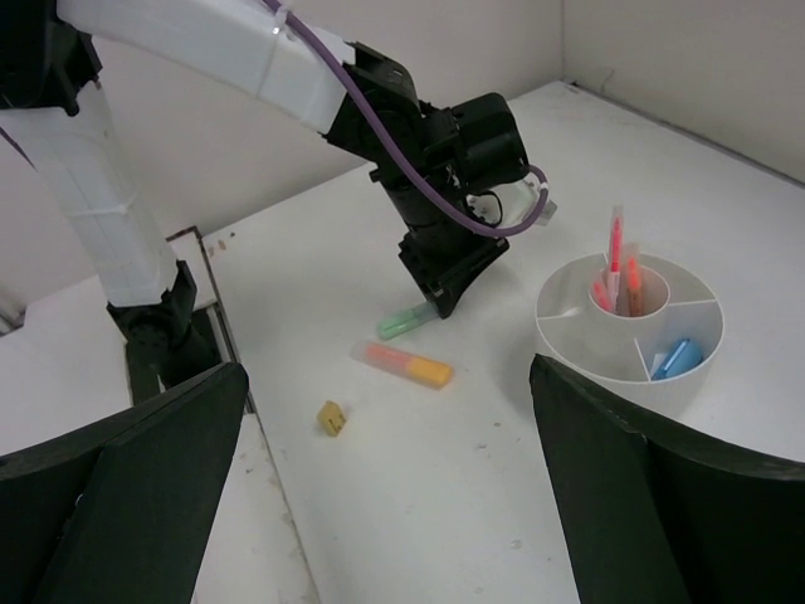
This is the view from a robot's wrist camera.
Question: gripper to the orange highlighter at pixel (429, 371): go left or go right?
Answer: right

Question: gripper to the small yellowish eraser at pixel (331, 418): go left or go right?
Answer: left

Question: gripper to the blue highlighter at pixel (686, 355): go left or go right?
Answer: right

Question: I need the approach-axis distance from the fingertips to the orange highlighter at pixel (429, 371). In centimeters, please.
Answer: 19.3 cm

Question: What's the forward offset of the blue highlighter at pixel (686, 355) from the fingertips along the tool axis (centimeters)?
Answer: 15.3 cm

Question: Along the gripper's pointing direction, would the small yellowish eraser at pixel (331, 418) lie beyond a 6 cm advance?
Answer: yes

